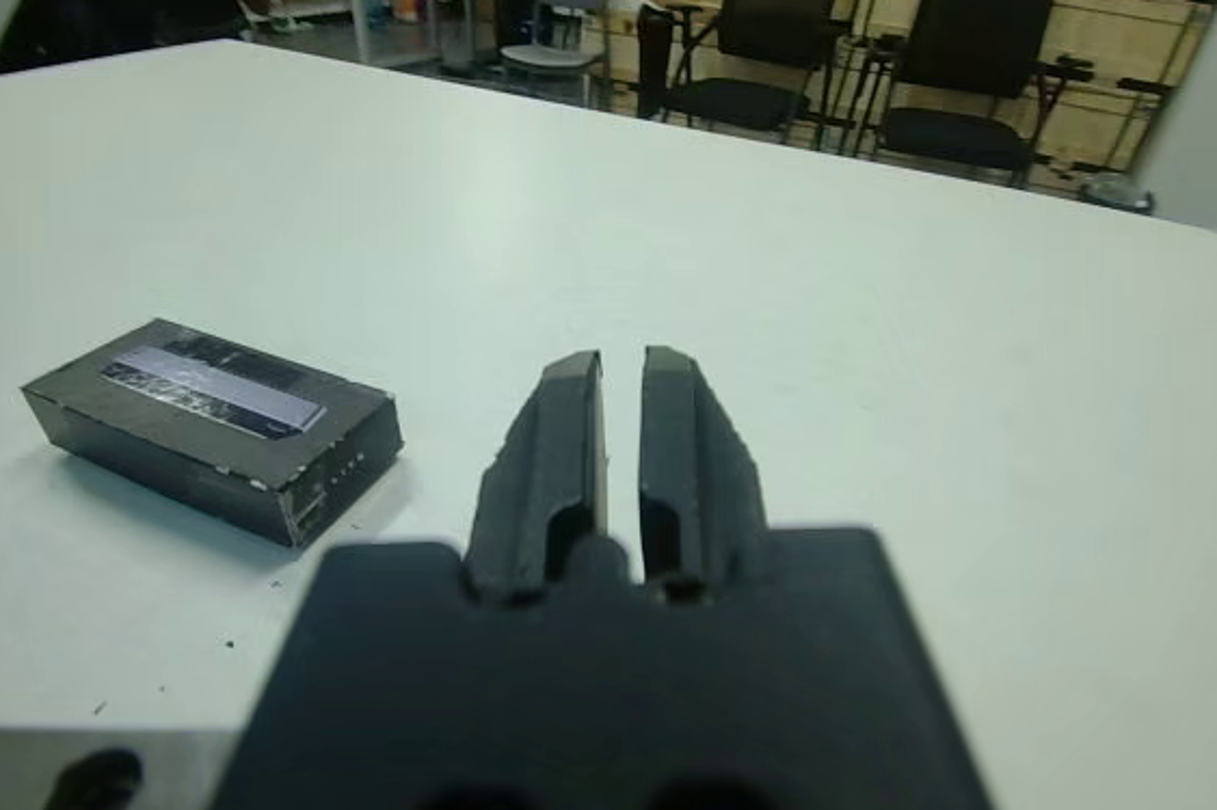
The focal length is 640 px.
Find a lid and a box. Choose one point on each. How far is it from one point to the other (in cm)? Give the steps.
Lid: pixel (208, 381), depth ≈ 23.0 cm
Box: pixel (230, 465), depth ≈ 19.8 cm
Offset across the image ≈ 3.8 cm
Depth offset = 23.0 − 19.8 = 3.2 cm
Straight-line distance = √(offset across the image² + depth offset²) = √(3.8² + 3.2²) = 5.0 cm
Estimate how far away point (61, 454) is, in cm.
22.8
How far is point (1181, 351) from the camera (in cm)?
35.3
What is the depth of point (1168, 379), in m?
0.327
